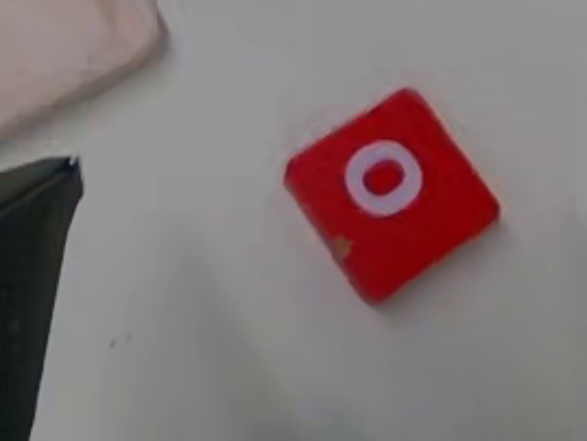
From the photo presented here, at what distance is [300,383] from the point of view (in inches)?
6.88

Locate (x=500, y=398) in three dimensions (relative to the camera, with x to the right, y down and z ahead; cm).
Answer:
(4.1, 3.5, 17.6)

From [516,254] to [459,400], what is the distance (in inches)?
1.27

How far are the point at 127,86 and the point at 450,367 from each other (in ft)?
0.29

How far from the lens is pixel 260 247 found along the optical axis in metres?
0.18

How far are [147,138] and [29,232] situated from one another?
0.10m

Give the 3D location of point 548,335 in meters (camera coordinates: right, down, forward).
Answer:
(0.052, 0.023, 0.179)

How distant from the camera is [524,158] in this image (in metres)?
0.19

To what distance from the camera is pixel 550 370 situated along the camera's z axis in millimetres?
178

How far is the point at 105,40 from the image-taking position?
188 mm

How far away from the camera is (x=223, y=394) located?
0.568 ft

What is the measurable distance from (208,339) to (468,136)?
0.231 ft

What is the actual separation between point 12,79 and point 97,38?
0.067 feet

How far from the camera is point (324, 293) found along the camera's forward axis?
0.588 feet

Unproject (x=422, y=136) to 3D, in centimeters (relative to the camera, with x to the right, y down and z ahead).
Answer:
(2.6, -1.7, 17.3)

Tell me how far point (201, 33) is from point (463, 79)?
60 mm

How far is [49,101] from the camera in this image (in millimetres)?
183

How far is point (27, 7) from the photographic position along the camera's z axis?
187 mm
